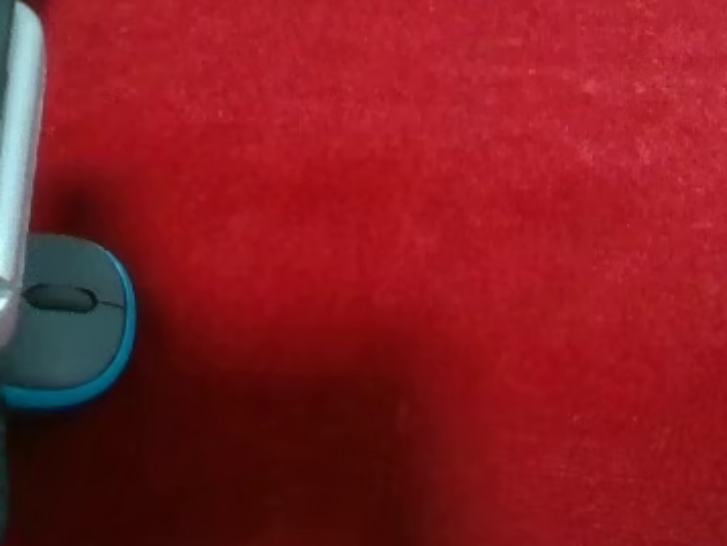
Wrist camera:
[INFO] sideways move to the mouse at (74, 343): 11 centimetres to the left.
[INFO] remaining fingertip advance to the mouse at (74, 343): 21 centimetres.
